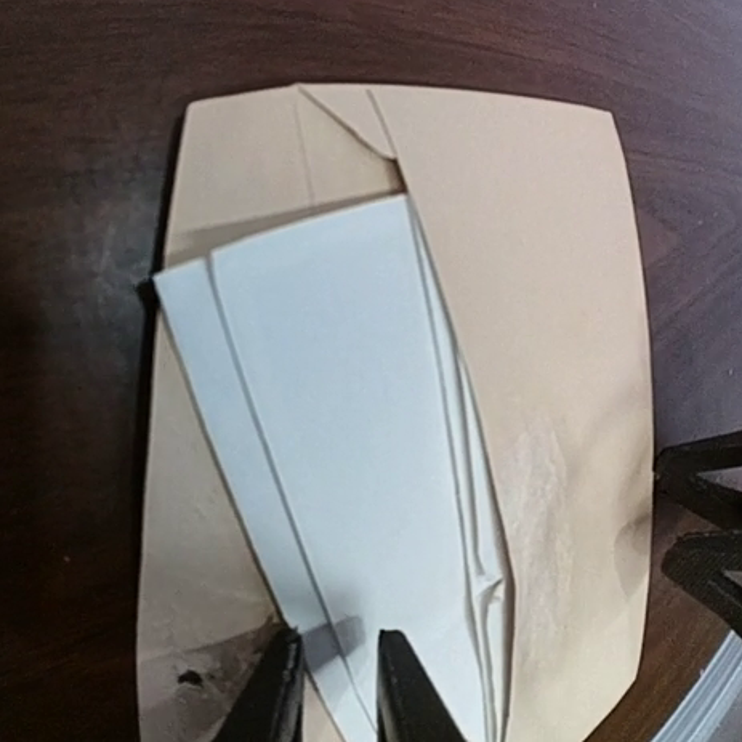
Operator: What's the sideways correction so the jaws line up with the envelope at pixel x=515, y=181?
Robot: Right: 4.0 centimetres
Operator: What distance along the pointing axis separates the jaws from the envelope at pixel x=515, y=181?
Robot: 6.1 centimetres
Operator: How far should the fingers shift up or down, in the wrist frame, to be in line with the envelope at pixel x=515, y=181?
Robot: Up: 8.0 centimetres
